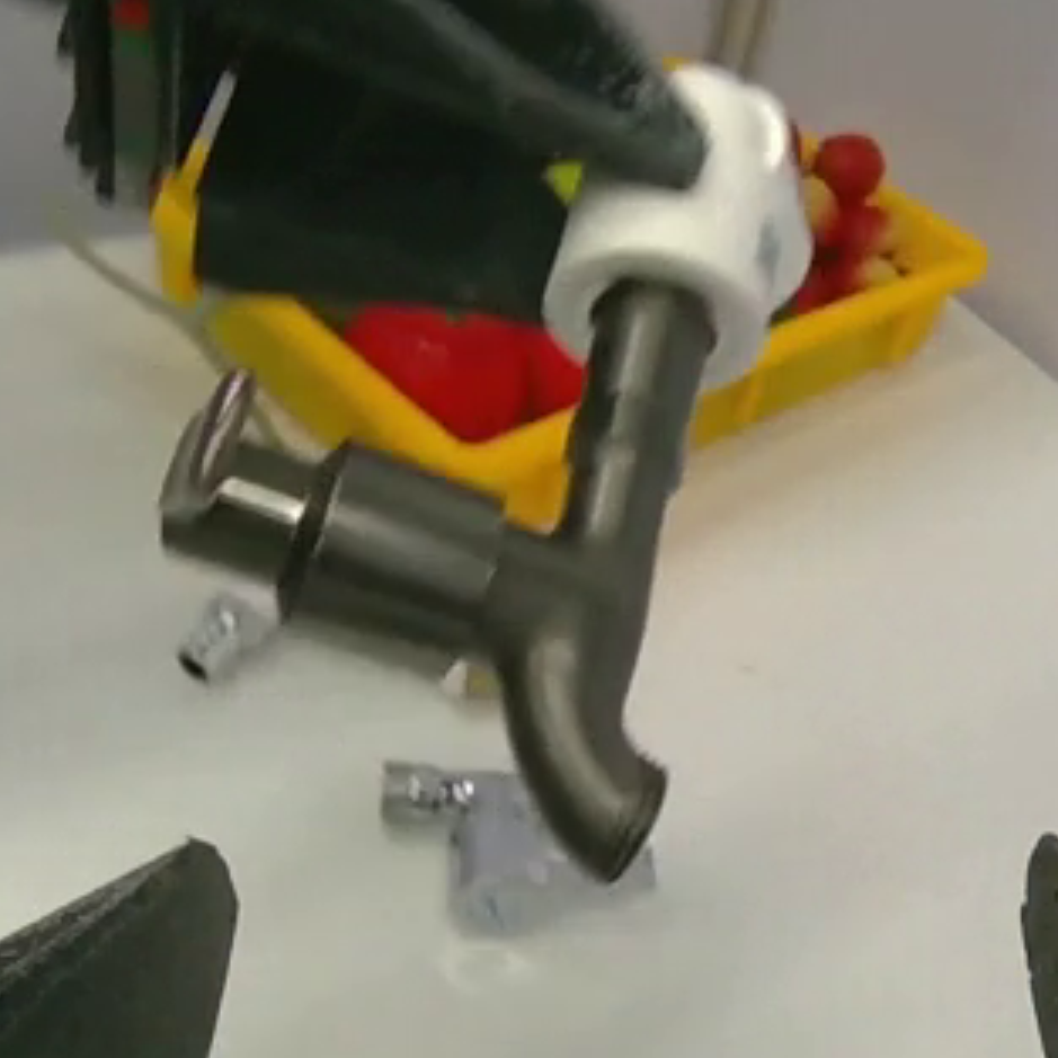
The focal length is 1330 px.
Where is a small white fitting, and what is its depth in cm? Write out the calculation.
Location: (725, 238)
Endpoints: (583, 179), (795, 285)
Span in pixels = sqrt((795 - 583)**2 + (285 - 179)**2) = 237 px
Physical span ~ 4.0 cm
Depth = focal length * physical span / span in pixels = 1330 * 4.0 / 237 = 22.4 cm
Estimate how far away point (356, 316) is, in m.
0.543
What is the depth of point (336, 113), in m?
0.234
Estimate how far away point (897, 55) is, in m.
0.780
